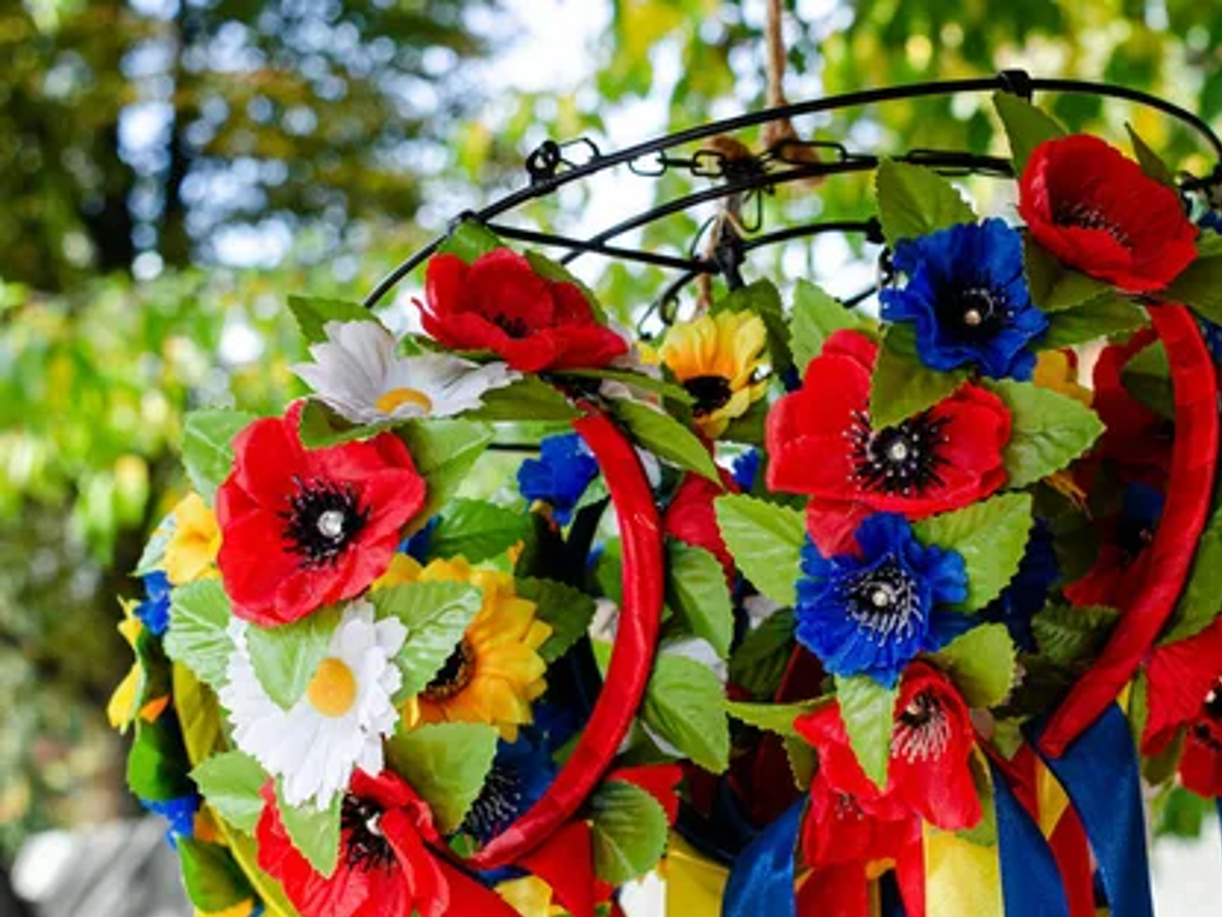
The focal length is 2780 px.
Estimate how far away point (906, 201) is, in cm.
91.3
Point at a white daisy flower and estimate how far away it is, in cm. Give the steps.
Position in the image: (392, 377)
Edges: (292, 365), (515, 380)
Size in pixels = sqrt((515 - 292)^2 + (380 - 365)^2) = 224 px
Physical size ≈ 7.6 cm
Depth = focal length * physical size / size in pixels = 2780 * 7.6 / 224 = 94.3 cm
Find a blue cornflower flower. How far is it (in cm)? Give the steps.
Position in the image: (879, 601)
Edges: (797, 633), (964, 565)
Size in pixels = sqrt((964 - 797)^2 + (633 - 565)^2) = 180 px
Physical size ≈ 5.8 cm
Depth = focal length * physical size / size in pixels = 2780 * 5.8 / 180 = 89.6 cm
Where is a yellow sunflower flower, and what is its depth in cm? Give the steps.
Position in the image: (483, 651)
Edges: (456, 556), (506, 739)
Size in pixels = sqrt((506 - 456)^2 + (739 - 556)^2) = 190 px
Physical size ≈ 6.6 cm
Depth = focal length * physical size / size in pixels = 2780 * 6.6 / 190 = 96.6 cm
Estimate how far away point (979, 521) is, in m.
0.898
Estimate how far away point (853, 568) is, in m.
0.903
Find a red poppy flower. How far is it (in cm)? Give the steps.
Position in the image: (891, 454)
Edges: (768, 421), (1003, 462)
Size in pixels = sqrt((1003 - 768)^2 + (462 - 421)^2) = 239 px
Physical size ≈ 7.7 cm
Depth = focal length * physical size / size in pixels = 2780 * 7.7 / 239 = 89.6 cm
